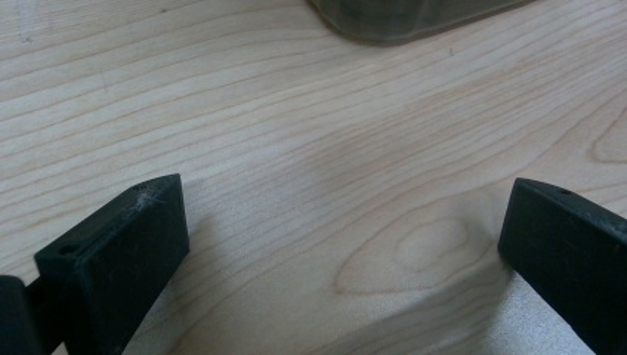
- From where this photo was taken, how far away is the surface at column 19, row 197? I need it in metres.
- Around 0.102 m.
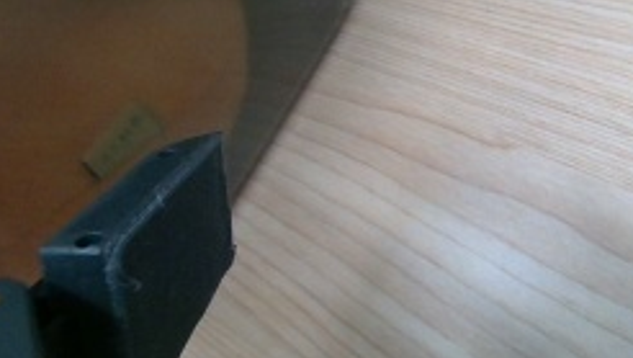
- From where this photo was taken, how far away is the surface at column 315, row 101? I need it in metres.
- Around 0.197 m.
